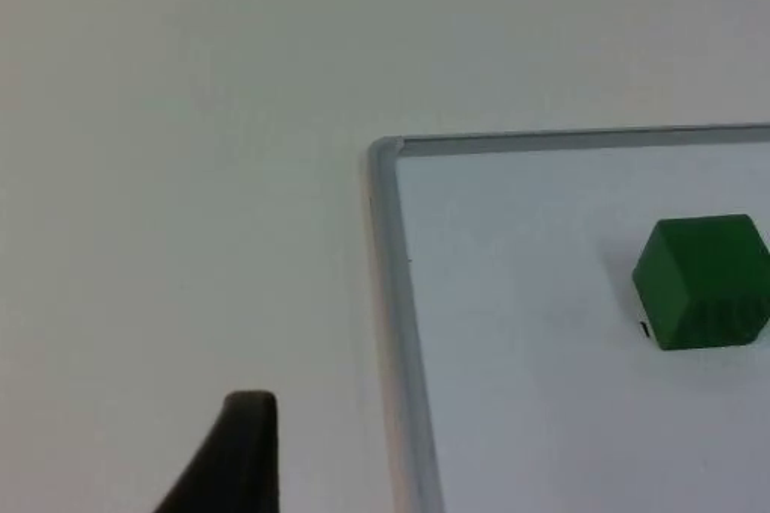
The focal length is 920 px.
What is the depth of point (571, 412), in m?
0.471
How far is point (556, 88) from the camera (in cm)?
63.5
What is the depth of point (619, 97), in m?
0.628
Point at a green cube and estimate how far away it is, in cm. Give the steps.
Position in the image: (702, 282)
Edge pixels: (697, 218), (705, 347)
Span in pixels = sqrt((705 - 697)^2 + (347 - 218)^2) = 129 px
Physical span: about 6.7 cm
Distance from the camera = focal length * physical span / span in pixels = 920 * 6.7 / 129 = 47.8 cm
